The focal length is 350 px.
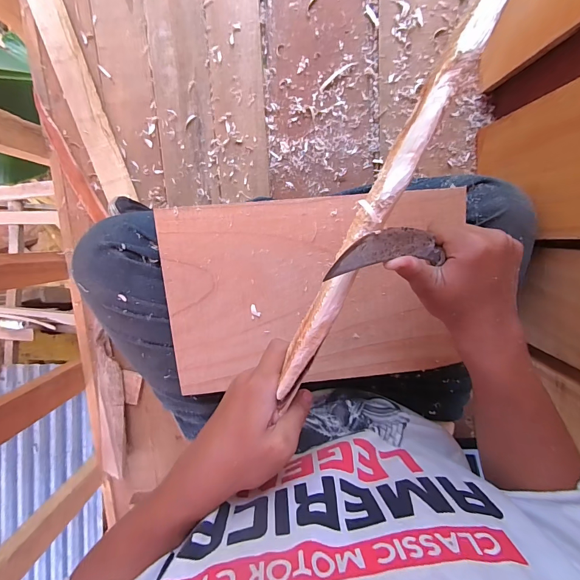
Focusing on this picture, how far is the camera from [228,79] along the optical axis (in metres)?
0.565

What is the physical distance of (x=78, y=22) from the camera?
21.60 inches

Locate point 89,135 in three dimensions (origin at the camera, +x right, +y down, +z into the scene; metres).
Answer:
(-0.320, -0.247, 0.565)

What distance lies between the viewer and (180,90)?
0.571m

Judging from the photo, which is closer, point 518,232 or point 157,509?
point 157,509

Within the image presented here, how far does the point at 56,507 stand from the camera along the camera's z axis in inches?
22.79

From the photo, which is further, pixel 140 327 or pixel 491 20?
pixel 140 327

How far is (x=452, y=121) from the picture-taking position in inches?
22.12

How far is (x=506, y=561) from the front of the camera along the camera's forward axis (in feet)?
0.747

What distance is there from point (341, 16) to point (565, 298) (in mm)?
512

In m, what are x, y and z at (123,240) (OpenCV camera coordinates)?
(-0.180, -0.054, 0.383)

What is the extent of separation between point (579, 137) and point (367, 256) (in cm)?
29.9

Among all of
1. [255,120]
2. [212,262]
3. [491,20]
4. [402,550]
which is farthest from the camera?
[255,120]

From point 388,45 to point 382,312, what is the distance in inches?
17.09

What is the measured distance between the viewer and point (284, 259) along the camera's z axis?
38.0 cm

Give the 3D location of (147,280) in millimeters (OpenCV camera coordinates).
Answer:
(-159, -10, 393)

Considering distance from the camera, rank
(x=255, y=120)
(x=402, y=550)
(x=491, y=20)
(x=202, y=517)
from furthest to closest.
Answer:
(x=255, y=120) > (x=202, y=517) > (x=402, y=550) > (x=491, y=20)

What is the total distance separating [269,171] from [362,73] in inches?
8.27

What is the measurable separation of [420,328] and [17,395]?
1.821ft

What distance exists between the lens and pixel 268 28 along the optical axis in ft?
1.811

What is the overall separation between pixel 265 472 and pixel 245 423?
0.039 m

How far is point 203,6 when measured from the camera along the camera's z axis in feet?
1.801

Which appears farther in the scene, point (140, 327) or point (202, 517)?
point (140, 327)
